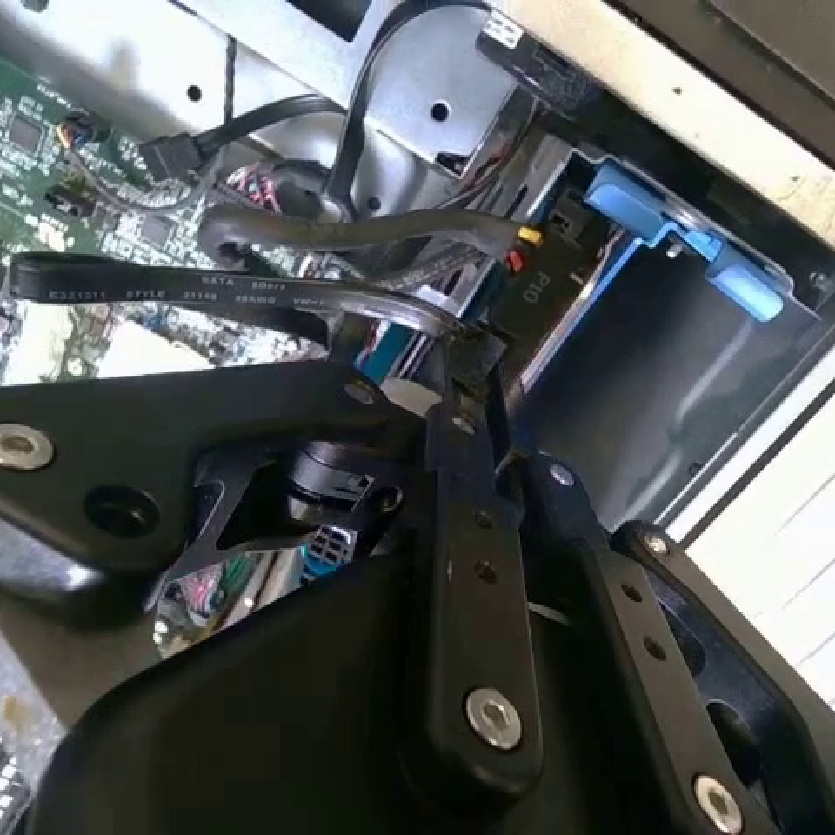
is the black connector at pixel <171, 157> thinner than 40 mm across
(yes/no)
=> yes
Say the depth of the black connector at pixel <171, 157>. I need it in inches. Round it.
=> Looks like 10 in.
